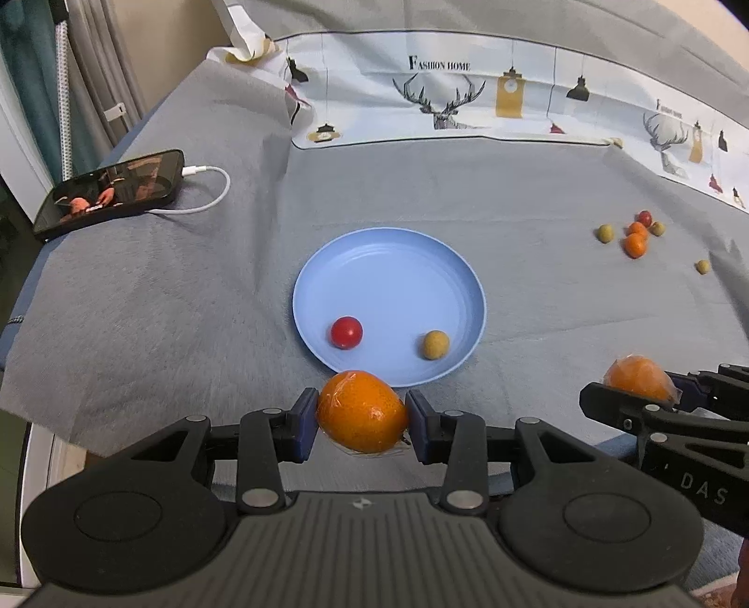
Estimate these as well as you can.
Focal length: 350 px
As the camera sees it, on which side, right or left, is the phone free to be touched without a sideways swipe also catching the small yellow-green fruit located at (x=435, y=345)?
left
Would a gripper nudging the phone straight to the image's closest side edge push it right or left?
left
Suppose the picture is drawn on a screen starting at its top row. Which shows up first, the phone or the red cherry tomato located at (x=347, y=332)?
the phone
